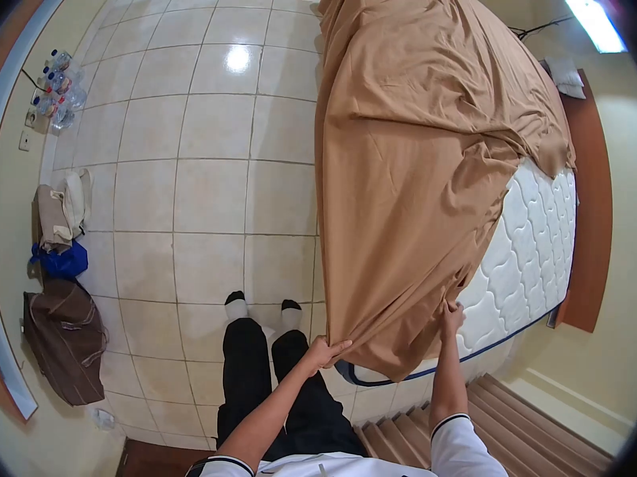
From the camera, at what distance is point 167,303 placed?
34.08 inches

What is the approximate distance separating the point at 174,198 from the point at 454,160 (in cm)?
97.5

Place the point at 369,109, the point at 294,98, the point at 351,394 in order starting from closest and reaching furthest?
the point at 369,109 < the point at 294,98 < the point at 351,394

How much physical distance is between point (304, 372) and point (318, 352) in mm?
56

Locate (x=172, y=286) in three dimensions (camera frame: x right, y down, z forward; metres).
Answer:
(-0.604, 0.199, 0.871)

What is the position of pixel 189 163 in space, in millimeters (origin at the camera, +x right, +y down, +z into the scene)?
(-512, -304, 854)

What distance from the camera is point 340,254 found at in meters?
0.513

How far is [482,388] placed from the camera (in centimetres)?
131.6

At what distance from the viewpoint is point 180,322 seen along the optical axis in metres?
0.888

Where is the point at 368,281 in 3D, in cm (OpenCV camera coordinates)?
(11.0, 9.3, 52.1)

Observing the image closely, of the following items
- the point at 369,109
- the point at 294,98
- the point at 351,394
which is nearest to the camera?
the point at 369,109

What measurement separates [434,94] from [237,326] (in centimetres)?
101.9

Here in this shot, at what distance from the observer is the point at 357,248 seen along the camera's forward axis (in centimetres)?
52.0

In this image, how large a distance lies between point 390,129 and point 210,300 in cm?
89.5

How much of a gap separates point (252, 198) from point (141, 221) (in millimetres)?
484

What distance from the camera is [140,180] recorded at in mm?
779

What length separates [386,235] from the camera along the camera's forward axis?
0.529 metres

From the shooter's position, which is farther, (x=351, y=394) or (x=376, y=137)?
(x=351, y=394)

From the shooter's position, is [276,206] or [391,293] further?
[276,206]

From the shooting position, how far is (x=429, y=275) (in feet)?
1.793

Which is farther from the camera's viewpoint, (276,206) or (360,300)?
(276,206)

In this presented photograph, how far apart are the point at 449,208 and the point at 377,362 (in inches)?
16.80

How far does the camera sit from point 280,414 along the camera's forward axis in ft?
1.128
